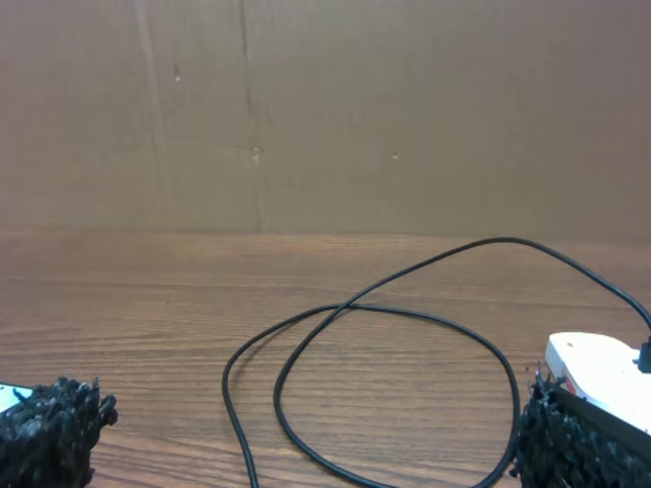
Operator: Estimate depth: the point at (613, 46). Give it in centimetres.
Robot: 50.8 cm
Operator: Estimate the extra distance from the camera to the point at (404, 229) compared with the point at (605, 265). Give it in centimetres.
Robot: 9.3 cm
Operator: Which lies at the greater depth: the point at (273, 411) or the point at (312, 277)?
Robot: the point at (312, 277)
Operator: How far back from the lens is the point at (625, 117) in centimetres?
Robot: 53.6 cm
Operator: i need the depth for the point at (571, 208)
Give it in centimetres.
Robot: 58.9 cm
